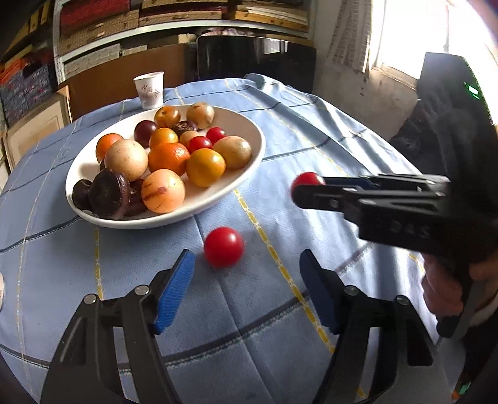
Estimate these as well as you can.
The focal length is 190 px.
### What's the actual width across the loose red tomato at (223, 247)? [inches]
1.2 inches

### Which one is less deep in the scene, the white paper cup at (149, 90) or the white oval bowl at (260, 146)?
The nearer one is the white oval bowl.

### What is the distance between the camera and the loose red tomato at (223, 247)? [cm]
It's about 13.2 centimeters away.

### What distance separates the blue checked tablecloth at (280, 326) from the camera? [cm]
The blue checked tablecloth at (280, 326) sits about 11.7 centimeters away.

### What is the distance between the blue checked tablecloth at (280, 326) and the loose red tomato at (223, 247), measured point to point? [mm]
The distance is about 73 millimeters.

